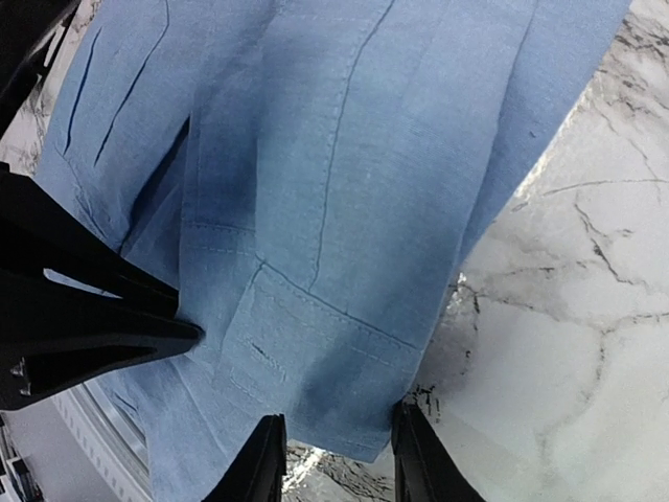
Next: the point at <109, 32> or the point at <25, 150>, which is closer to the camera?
The point at <109, 32>
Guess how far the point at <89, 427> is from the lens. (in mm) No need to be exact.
212 mm
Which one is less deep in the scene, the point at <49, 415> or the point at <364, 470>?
The point at <364, 470>
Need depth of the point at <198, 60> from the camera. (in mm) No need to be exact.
122 mm
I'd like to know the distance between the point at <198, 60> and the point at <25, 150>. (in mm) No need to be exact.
255 mm
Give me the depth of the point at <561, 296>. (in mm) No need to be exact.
84 mm
